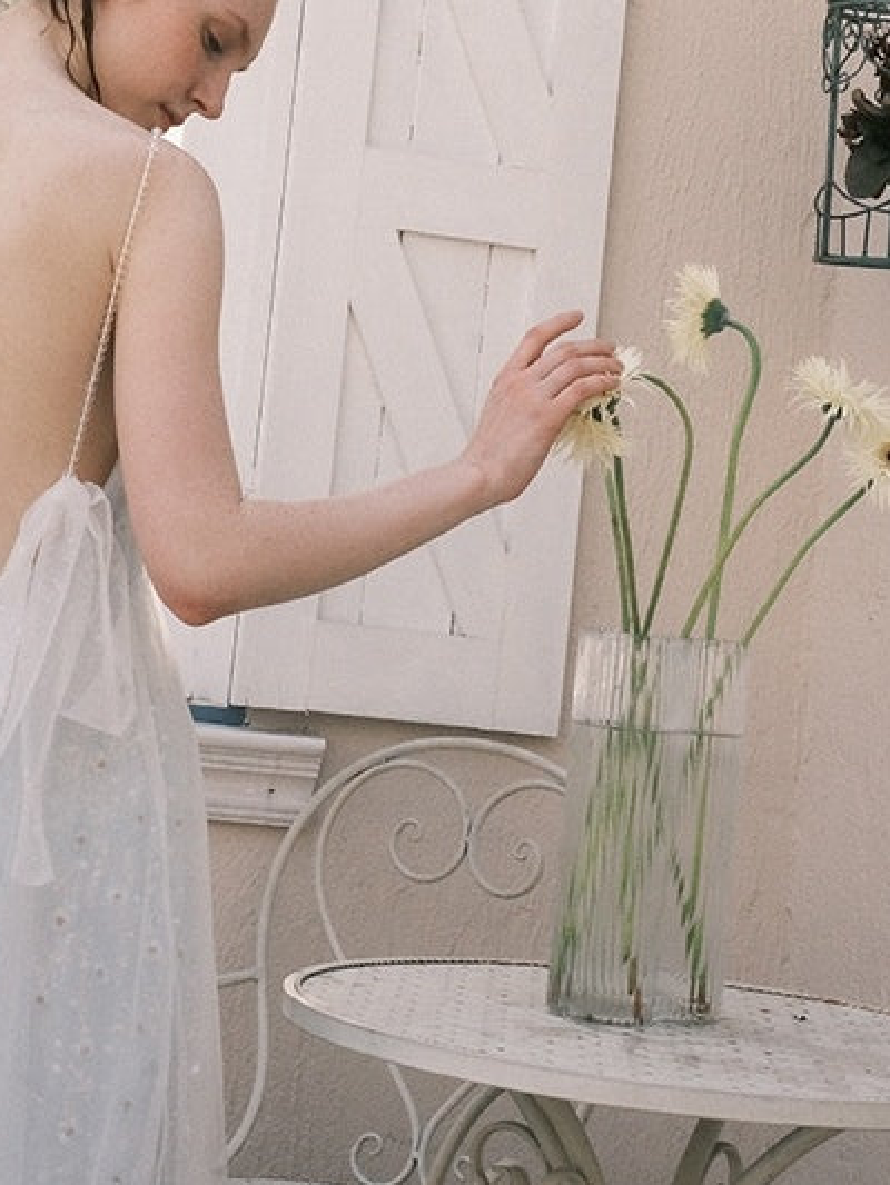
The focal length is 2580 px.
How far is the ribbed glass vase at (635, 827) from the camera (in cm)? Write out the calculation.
Endpoints: (664, 638), (632, 1026)
Real span ≈ 32.8 cm
Span in pixels = √((664 - 632)² + (1026 - 638)²) = 389 px
Distance from the camera = focal length · real span / span in pixels = 2580 · 32.8 / 389 = 217.5 cm
